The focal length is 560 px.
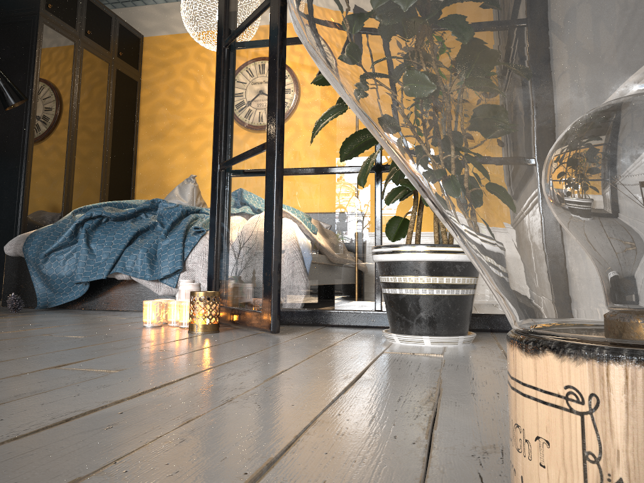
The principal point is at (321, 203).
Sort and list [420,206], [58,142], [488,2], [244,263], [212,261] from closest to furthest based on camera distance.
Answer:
[488,2], [420,206], [244,263], [212,261], [58,142]

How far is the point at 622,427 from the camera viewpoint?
25cm

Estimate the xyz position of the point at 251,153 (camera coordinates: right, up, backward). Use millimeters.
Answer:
(-263, 189, -2090)

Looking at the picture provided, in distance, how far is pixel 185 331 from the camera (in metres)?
1.95

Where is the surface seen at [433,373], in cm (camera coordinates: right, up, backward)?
(23, -36, -117)

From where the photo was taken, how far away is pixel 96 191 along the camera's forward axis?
4.91 metres

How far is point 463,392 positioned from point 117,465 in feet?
2.02

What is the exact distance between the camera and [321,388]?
0.97m

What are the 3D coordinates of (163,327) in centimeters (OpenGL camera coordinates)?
(-60, -47, -211)

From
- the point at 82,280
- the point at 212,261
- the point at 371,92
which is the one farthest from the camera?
the point at 82,280

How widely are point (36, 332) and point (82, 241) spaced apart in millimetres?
1165

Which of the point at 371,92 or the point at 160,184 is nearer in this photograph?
the point at 371,92

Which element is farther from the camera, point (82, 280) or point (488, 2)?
point (82, 280)

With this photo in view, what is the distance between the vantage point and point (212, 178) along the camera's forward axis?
243 cm

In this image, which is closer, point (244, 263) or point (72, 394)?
point (72, 394)

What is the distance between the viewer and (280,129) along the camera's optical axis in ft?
6.29

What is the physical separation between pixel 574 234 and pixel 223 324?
2.14m

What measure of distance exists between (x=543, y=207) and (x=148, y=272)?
110 inches

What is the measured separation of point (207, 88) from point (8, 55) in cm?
176

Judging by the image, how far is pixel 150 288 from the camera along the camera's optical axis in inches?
113

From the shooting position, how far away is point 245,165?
7.06 ft

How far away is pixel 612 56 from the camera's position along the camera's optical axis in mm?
202

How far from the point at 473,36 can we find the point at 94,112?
203 inches
